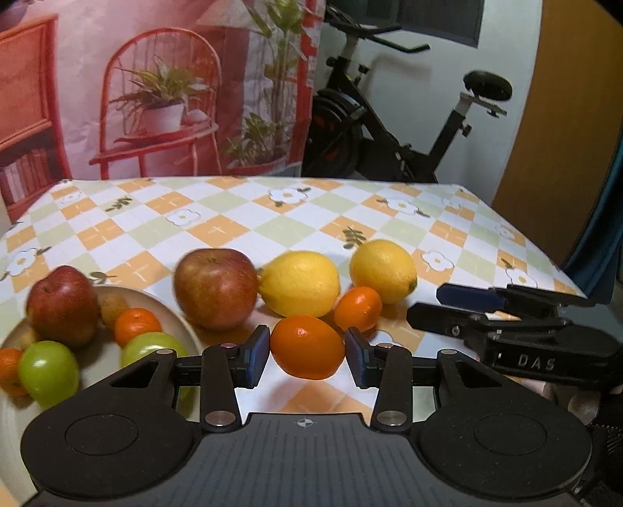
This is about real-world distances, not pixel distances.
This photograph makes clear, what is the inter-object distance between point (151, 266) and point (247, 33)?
3.003ft

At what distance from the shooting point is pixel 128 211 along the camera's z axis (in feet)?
1.125

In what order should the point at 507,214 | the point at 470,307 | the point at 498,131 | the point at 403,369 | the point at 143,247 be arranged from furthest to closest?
the point at 498,131
the point at 507,214
the point at 143,247
the point at 470,307
the point at 403,369

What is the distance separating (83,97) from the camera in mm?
475

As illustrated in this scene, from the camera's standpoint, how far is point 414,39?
1042 mm

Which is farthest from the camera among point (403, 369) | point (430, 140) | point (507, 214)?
point (430, 140)

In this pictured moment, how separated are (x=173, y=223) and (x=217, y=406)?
31.5 cm

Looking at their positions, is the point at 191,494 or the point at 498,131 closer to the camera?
the point at 191,494

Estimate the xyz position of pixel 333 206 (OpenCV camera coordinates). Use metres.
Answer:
(0.039, -0.080, 0.406)

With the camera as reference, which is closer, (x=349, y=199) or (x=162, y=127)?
(x=349, y=199)

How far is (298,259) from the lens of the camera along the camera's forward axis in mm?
220

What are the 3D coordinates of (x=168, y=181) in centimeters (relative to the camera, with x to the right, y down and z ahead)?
(-22.6, -13.5, 42.9)

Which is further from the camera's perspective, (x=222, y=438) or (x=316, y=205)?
(x=316, y=205)

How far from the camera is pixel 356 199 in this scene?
0.433 meters

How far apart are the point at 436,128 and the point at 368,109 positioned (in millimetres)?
362

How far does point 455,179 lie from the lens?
49.88 inches

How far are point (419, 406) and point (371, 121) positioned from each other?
4.059 ft

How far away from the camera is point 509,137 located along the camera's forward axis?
998mm

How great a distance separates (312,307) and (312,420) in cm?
15.6

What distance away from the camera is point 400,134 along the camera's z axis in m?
1.334

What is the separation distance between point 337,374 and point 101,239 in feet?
0.992

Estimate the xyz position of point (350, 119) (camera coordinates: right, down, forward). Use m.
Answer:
(0.198, -0.632, 1.164)

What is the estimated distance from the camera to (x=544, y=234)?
65.4 cm
